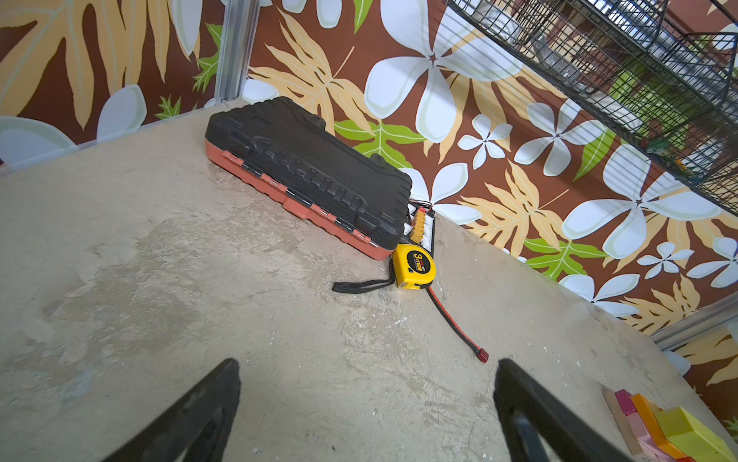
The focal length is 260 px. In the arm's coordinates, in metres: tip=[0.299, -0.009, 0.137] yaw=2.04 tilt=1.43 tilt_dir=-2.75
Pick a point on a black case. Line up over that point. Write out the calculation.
Black case: pixel (278, 137)
Going straight down, the gripper lands: below the image
Offset right in the image ≈ -0.092 m
Offset up in the image ≈ 0.289 m
Image right, in the arm's axes = (cos(yaw), sin(yaw)) = (cos(2.04), sin(2.04)) = (-0.452, 0.892)
Image up, in the arm's axes = (-sin(yaw), cos(yaw)) = (-0.892, -0.452)
Move = offset right · image right + offset up · image up = -0.092 · (-0.452, 0.892) + 0.289 · (-0.892, -0.452) = (-0.216, -0.213) m
Target = tip + move = (0.299, -0.009) + (-0.216, -0.213) = (0.083, -0.222) m
Length of the move = √((-0.216)² + (-0.213)²) = 0.303 m
Lined up before the move (within 0.02 m)? 0.303 ≥ 0.02, so no
